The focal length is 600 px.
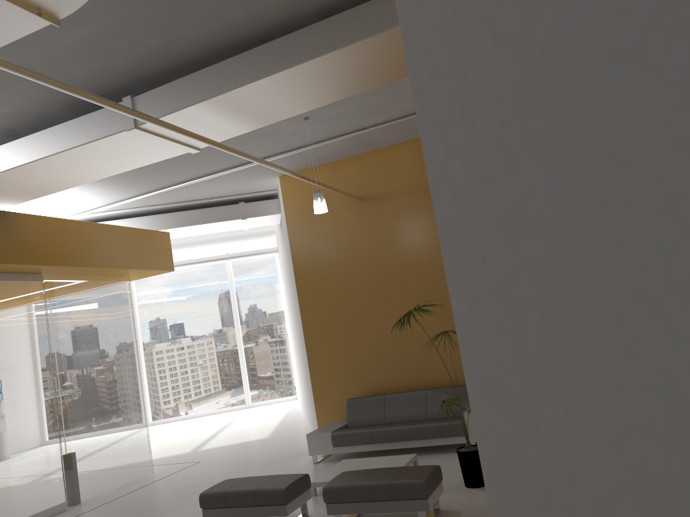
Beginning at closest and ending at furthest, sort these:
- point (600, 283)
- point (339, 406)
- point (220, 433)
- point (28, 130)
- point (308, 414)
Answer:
point (600, 283) < point (28, 130) < point (339, 406) < point (308, 414) < point (220, 433)

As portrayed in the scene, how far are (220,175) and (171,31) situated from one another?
4.47 meters

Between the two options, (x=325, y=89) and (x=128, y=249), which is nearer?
(x=325, y=89)

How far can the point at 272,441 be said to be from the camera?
35.7 ft

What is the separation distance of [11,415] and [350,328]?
4.79 metres

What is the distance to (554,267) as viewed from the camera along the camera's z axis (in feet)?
3.76

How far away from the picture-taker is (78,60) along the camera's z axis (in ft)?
17.2

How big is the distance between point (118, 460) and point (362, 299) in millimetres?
4462

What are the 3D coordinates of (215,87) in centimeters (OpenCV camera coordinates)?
(-115, -153, 534)

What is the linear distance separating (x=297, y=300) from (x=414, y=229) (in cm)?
236

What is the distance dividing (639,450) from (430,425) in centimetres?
712

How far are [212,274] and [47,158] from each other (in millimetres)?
11654

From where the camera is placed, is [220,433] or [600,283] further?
[220,433]

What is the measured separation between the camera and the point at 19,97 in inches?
226

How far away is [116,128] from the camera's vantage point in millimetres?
5766

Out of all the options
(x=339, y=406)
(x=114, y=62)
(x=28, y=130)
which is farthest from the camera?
(x=339, y=406)

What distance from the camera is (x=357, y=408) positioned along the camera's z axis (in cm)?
890

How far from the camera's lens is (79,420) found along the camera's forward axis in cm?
861

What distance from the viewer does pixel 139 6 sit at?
4601 millimetres

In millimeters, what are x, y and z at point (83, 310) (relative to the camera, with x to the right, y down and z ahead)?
(-3969, 794, 9084)

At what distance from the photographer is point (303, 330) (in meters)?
9.76

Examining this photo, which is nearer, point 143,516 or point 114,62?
point 114,62

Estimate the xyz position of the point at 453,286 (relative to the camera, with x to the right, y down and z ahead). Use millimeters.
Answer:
(322, 83, 1767)
